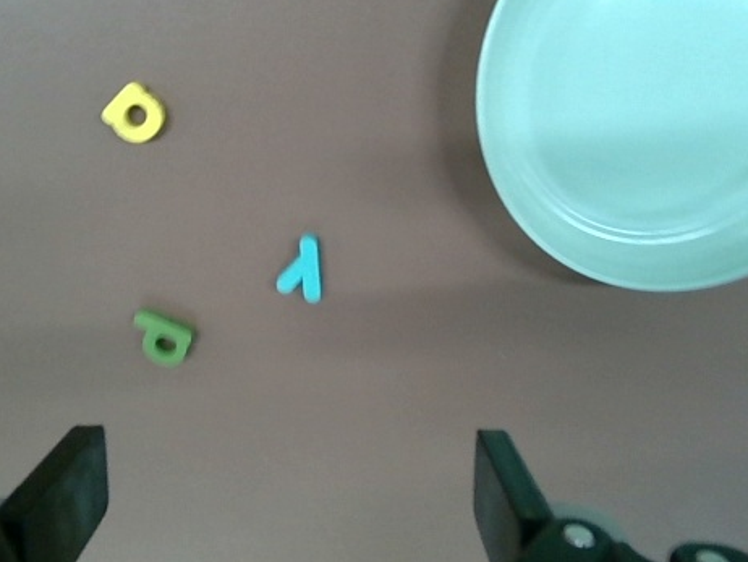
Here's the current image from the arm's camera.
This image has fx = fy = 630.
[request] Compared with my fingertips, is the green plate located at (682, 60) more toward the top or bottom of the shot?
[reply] top
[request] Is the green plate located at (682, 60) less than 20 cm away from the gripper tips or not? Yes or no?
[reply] no
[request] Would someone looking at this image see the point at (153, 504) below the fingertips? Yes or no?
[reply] yes
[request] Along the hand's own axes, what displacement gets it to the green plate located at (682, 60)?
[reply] right 17.8 cm, then up 11.8 cm, then forward 14.8 cm
